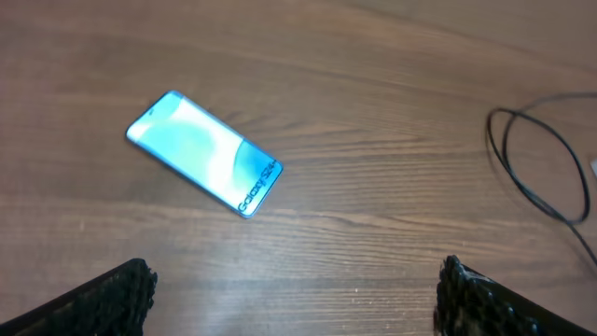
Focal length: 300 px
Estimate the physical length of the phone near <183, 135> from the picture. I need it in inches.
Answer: 6.2 inches
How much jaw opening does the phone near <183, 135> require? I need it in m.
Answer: 0.074 metres
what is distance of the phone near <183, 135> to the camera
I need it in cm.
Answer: 32.5 centimetres
